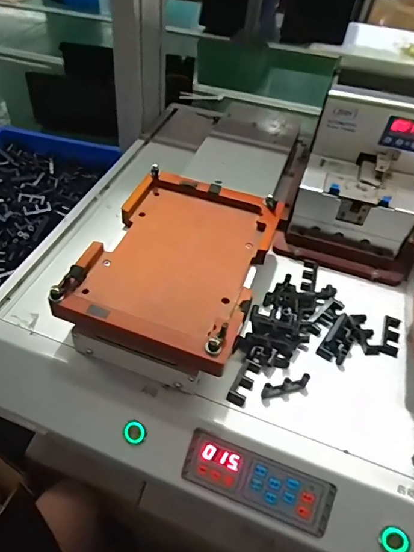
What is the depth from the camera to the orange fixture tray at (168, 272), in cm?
41.0
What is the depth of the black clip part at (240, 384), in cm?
37.6
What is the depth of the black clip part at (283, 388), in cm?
36.9
